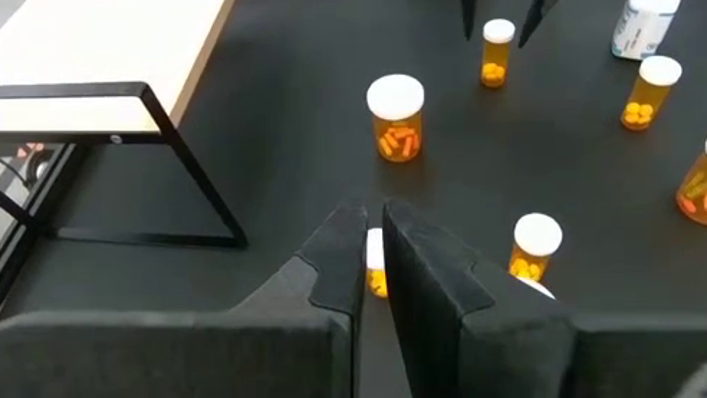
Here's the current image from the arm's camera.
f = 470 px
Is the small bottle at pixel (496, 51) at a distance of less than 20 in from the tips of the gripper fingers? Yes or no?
yes
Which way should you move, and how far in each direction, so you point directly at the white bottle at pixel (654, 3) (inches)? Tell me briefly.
Just 10.6 in right and 1.3 in up.
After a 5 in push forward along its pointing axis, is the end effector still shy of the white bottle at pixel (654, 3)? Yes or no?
yes
